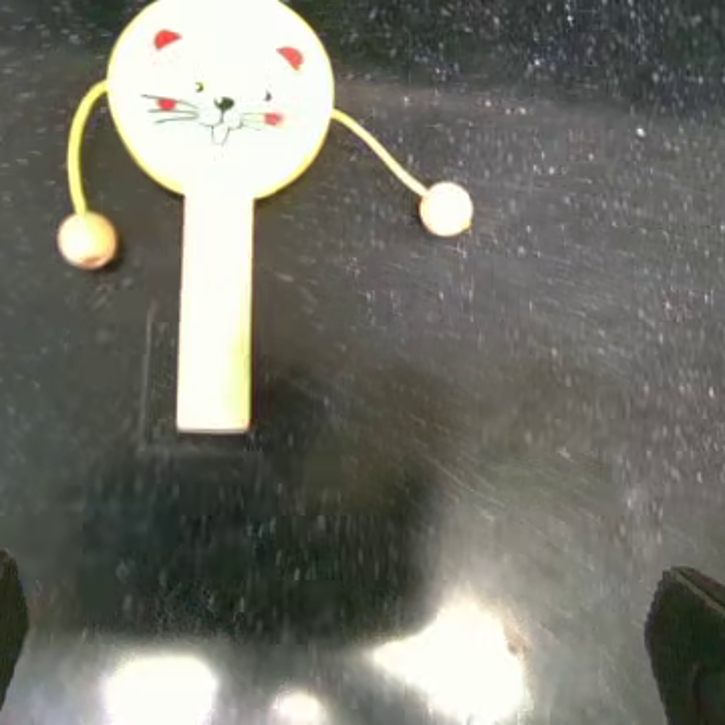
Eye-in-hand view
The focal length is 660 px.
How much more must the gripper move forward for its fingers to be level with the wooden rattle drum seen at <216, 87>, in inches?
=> 3.2 in
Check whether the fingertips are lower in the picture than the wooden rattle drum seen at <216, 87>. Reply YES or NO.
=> YES
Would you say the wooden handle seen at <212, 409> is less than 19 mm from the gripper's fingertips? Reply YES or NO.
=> NO
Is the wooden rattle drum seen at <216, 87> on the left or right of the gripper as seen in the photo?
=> left
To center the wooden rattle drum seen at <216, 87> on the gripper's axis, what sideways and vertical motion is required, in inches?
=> left: 1.1 in, up: 2.4 in
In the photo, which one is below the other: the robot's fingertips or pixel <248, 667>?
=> pixel <248, 667>
